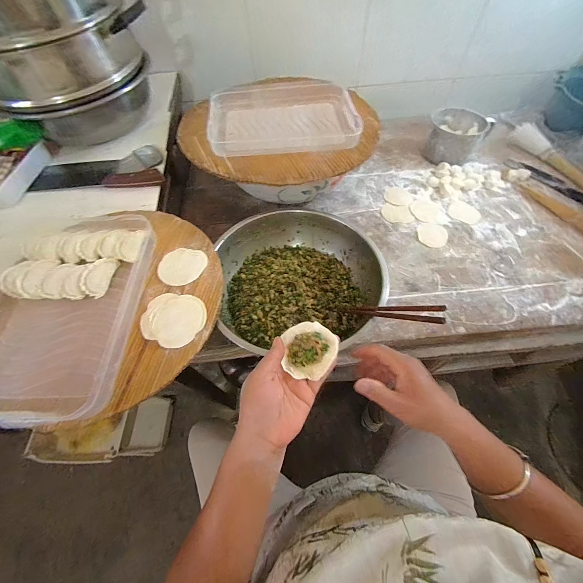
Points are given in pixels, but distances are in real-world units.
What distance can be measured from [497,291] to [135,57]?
933 millimetres

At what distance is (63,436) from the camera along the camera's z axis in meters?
0.846

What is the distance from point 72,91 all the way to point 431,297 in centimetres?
84.0

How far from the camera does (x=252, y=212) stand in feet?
2.216

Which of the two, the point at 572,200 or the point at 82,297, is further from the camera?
the point at 572,200

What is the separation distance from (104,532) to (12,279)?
1051 mm

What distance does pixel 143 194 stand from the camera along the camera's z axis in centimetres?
54.4

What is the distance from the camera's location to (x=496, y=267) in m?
0.583

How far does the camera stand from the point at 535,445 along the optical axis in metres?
1.018

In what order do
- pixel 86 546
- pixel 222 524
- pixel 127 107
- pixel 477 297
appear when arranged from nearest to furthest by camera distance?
pixel 222 524
pixel 477 297
pixel 127 107
pixel 86 546

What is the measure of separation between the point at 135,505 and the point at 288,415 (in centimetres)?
111.9

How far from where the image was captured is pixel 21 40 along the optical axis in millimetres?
481

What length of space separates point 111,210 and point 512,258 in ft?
2.772

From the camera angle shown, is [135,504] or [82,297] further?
[135,504]

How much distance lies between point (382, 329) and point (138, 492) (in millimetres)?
1128

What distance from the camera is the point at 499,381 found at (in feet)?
3.596

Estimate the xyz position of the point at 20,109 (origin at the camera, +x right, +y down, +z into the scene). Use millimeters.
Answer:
(-543, -364, 540)

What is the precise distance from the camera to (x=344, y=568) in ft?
0.720

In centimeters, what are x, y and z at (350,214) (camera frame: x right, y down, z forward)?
(14.6, -19.2, 66.8)

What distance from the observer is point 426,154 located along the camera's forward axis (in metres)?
0.773

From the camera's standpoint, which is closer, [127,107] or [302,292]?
[302,292]

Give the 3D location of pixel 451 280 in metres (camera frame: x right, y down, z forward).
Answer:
(0.337, -0.023, 0.568)

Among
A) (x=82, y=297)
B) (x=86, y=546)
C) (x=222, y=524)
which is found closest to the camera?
(x=222, y=524)
